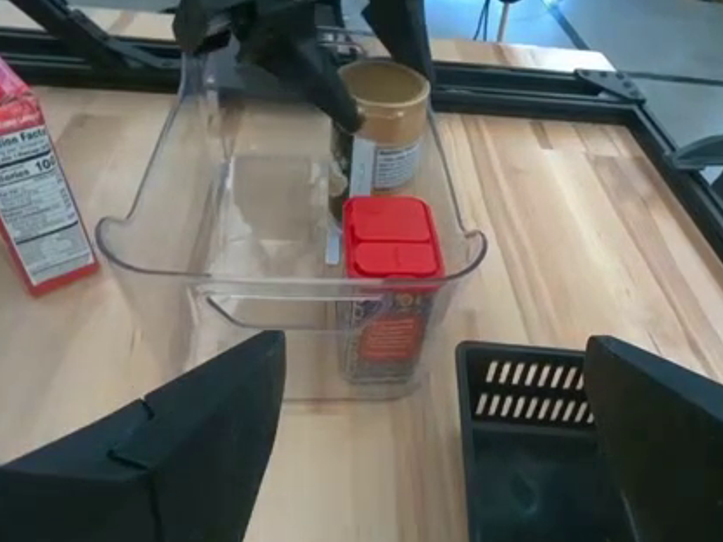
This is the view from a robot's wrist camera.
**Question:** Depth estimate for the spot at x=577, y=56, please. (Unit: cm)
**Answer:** approx. 67.7cm

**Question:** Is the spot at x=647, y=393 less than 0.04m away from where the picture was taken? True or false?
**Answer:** false

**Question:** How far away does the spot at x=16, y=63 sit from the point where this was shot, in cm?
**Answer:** approx. 51.3cm

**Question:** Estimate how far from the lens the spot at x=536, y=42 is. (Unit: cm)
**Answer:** approx. 290.4cm

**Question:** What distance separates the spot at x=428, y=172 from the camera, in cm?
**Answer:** approx. 33.8cm

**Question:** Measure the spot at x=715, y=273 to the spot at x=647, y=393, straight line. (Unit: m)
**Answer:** approx. 0.401m

